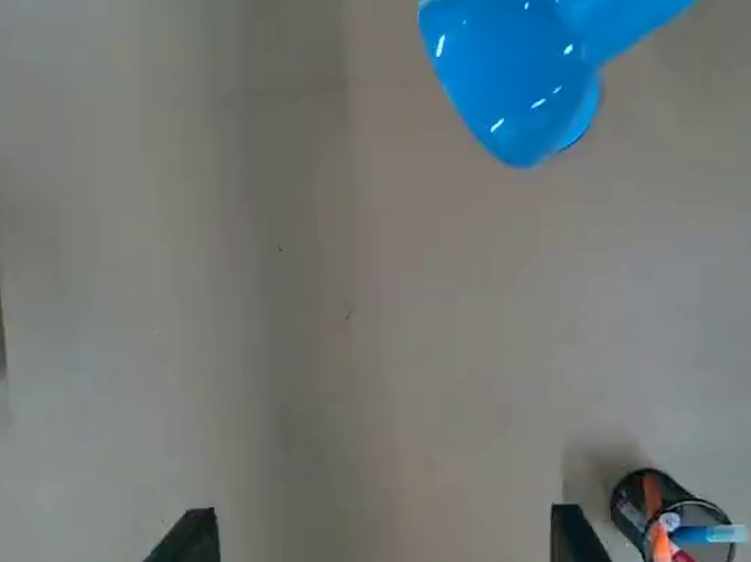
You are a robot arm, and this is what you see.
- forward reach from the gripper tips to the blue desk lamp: 14 cm.
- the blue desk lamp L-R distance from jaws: 6 cm right.
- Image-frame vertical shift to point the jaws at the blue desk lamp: Up.
